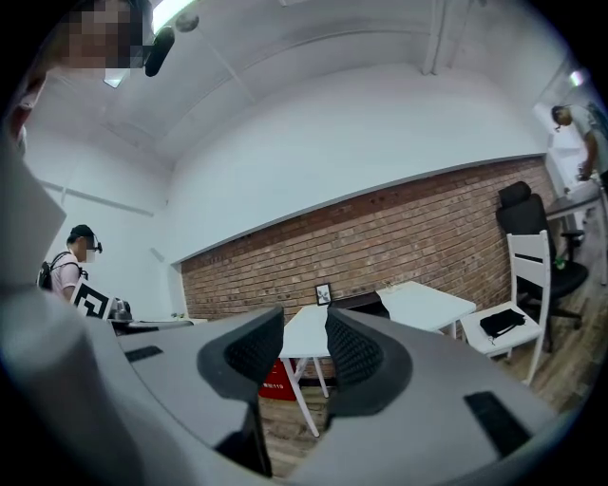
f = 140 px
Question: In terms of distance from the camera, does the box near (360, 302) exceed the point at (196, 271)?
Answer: no

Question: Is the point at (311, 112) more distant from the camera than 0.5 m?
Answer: yes

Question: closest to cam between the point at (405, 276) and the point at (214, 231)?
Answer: the point at (405, 276)

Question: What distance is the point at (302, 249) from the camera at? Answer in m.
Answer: about 1.081 m

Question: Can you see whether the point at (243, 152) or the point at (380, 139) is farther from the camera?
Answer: the point at (243, 152)

